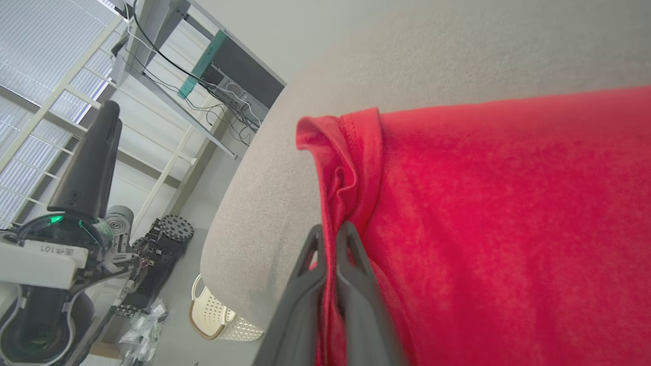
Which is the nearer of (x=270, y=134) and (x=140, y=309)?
(x=270, y=134)

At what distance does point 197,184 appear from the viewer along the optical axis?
7.470ft

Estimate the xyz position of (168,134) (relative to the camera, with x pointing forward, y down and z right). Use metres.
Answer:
(2.281, -0.373, -1.210)

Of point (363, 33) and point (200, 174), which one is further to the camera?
point (200, 174)

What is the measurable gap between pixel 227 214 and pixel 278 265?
8.94 inches

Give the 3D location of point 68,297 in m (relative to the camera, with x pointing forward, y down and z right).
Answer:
(0.172, 0.071, -0.160)

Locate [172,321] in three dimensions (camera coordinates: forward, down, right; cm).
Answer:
(135.3, 66.9, -74.3)

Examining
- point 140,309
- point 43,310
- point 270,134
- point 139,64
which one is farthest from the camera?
point 140,309

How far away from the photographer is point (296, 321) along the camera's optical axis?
0.065 metres

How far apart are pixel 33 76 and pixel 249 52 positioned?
1.829 metres

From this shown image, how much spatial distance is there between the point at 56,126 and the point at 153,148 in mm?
578

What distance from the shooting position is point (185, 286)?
1.437m

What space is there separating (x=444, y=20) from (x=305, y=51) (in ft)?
2.328

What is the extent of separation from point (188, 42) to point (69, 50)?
0.757 metres

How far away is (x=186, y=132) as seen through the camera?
2342 millimetres

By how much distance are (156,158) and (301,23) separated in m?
1.862

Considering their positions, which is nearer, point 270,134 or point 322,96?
point 322,96

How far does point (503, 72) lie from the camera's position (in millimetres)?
201

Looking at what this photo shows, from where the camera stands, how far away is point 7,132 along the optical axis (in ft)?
5.797

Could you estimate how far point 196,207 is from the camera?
200.0 cm

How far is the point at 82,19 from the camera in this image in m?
1.984

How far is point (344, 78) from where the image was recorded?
405 mm

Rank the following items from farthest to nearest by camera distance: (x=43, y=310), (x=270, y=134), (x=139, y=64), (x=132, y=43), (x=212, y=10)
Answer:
(x=139, y=64) → (x=132, y=43) → (x=212, y=10) → (x=270, y=134) → (x=43, y=310)
